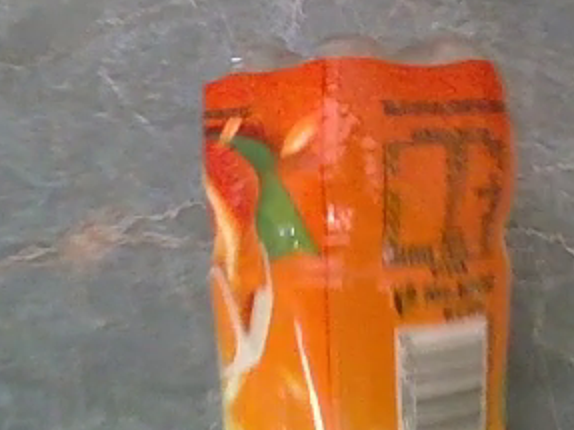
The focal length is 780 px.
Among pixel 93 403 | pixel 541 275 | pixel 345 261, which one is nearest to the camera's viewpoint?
pixel 345 261

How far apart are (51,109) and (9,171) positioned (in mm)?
20

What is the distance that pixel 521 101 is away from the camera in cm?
18.4

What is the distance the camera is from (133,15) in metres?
0.200

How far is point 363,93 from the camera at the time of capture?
5.05 inches

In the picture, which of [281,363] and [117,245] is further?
[117,245]

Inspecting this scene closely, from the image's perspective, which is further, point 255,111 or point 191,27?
point 191,27

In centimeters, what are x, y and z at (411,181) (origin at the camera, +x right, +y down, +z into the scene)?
(2.1, -0.6, 13.1)

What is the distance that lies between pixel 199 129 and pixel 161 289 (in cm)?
4.2

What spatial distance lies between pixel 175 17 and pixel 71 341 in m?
0.089

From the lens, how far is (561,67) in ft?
0.597

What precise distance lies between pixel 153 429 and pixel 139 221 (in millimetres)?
53

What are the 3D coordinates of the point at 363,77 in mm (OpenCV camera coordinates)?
(13, -23, 128)

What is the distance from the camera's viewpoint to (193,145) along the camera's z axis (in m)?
0.200

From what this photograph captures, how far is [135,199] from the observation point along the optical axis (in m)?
0.203

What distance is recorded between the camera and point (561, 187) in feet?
0.604

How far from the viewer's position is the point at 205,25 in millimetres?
197
